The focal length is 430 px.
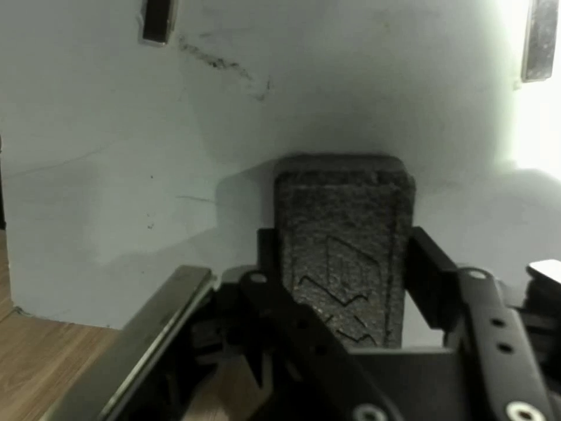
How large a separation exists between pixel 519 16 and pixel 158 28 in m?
0.132

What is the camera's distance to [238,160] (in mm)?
176

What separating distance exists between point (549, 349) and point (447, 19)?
0.114m

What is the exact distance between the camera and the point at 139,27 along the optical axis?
0.539 feet

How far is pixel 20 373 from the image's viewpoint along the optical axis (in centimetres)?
55.2

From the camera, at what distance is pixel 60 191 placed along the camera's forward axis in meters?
0.185

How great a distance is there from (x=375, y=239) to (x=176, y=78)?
0.325 ft

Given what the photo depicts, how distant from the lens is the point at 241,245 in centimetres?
18.7

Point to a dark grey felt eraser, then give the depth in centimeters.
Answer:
[344,217], 15.2 centimeters

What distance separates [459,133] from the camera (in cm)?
16.8

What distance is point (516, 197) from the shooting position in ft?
0.566

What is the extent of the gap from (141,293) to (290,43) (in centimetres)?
12.7

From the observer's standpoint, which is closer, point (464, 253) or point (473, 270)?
point (473, 270)

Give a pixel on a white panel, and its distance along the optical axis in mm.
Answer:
(69, 245), 192 mm

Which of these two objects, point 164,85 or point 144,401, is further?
point 164,85

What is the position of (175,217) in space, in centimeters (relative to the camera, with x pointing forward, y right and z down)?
(18.5, -4.6, 0.3)

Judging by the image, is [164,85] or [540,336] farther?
[164,85]

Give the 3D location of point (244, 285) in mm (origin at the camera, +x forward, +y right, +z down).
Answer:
(120, -10, 21)

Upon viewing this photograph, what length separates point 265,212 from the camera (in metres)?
0.182
